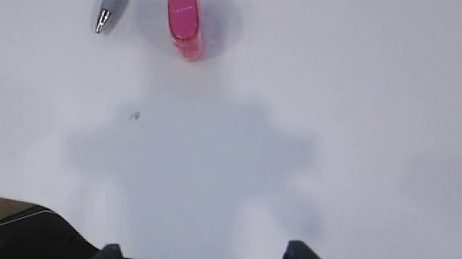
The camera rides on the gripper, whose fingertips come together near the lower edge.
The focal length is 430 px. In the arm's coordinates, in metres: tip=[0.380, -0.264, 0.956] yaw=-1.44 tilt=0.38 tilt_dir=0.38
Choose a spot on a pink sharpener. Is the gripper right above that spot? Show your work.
Pink sharpener: pixel (182, 6)
Going straight down, the gripper lands at: (219, 188)
Gap right in the picture: about -0.021 m
Gap up in the picture: about 0.114 m
Picture right, in the arm's axes = (cos(yaw), sin(yaw)) = (cos(-1.44), sin(-1.44)) = (0.130, -0.991)
Picture up, in the arm's axes = (-sin(yaw), cos(yaw)) = (0.991, 0.130)
Move = gap right * picture right + gap up * picture up = -0.021 * (0.130, -0.991) + 0.114 * (0.991, 0.130) = (0.110, 0.036) m
Target = tip + move = (0.380, -0.264) + (0.110, 0.036) = (0.490, -0.228) m
Distance to move = sqrt(0.110^2 + 0.036^2) = 0.116 m
Lined up (within 0.02 m)? 0.116 >= 0.02, so no
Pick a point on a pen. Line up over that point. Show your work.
Pen: pixel (109, 0)
Going straight down, the gripper lands at: (219, 188)
Gap right in the picture: about -0.075 m
Gap up in the picture: about 0.127 m
Picture right, in the arm's axes = (cos(yaw), sin(yaw)) = (cos(-1.44), sin(-1.44)) = (0.130, -0.991)
Picture up, in the arm's axes = (-sin(yaw), cos(yaw)) = (0.991, 0.130)
Move = gap right * picture right + gap up * picture up = -0.075 * (0.130, -0.991) + 0.127 * (0.991, 0.130) = (0.116, 0.091) m
Target = tip + move = (0.380, -0.264) + (0.116, 0.091) = (0.496, -0.173) m
Distance to move = sqrt(0.116^2 + 0.091^2) = 0.147 m
Lined up before the move (within 0.02 m)? 0.147 >= 0.02, so no
